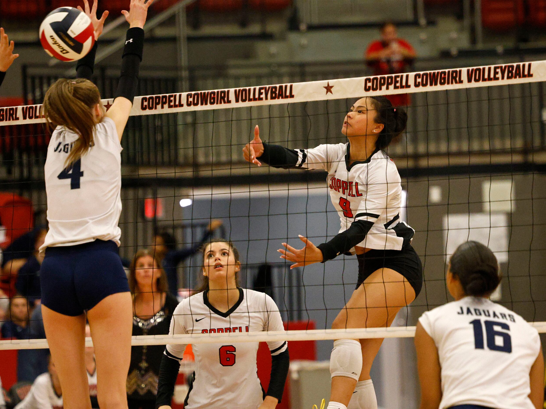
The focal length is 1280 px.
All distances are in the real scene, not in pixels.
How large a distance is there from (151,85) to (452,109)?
16.4 ft

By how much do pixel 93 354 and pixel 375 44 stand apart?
9.70 metres

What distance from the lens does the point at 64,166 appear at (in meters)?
5.98

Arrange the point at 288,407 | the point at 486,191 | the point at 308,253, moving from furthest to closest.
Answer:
the point at 486,191 > the point at 288,407 > the point at 308,253

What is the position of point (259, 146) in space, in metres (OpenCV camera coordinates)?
(-0.09, -0.37, 8.16)

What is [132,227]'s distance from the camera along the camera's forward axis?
64.8 feet

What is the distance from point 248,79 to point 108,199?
15.9m

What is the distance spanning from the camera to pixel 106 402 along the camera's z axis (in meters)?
5.80

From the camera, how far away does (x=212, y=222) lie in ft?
54.2

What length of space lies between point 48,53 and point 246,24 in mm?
16924

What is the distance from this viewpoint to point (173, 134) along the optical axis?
20963 mm

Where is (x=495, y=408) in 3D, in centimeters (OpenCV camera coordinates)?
(90, 83, 520)

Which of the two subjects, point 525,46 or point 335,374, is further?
point 525,46

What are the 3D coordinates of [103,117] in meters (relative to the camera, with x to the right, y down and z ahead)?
(-0.83, -0.43, 6.25)

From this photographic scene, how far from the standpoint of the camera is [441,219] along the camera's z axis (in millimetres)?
18899

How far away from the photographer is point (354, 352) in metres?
7.55

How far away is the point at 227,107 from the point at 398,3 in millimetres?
16195

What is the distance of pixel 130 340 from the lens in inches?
232

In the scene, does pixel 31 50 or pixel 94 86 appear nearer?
pixel 94 86

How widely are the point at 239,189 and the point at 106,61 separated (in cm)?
478

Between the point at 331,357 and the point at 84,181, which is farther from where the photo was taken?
the point at 331,357

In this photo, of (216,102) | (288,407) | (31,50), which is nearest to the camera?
(216,102)

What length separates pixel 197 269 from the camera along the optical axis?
1950cm
